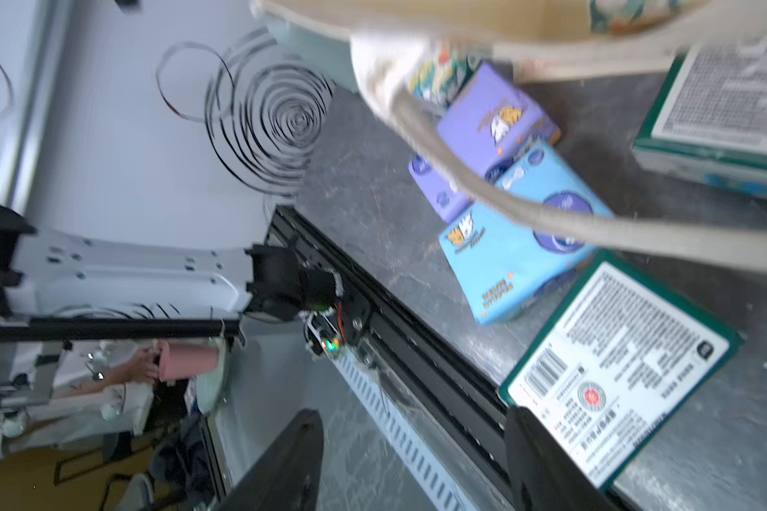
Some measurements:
camera to the light blue pack located at (510,263) distance pls
Measure in millimeters. Answer in JSON.
Answer:
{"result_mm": 281}
Looking at the image, how far left or right of the fingertips is the light blue pack located at (510,263)? Measure in millimeters. Answer in JSON. Use signs: + is right.
Answer:
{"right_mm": 83}
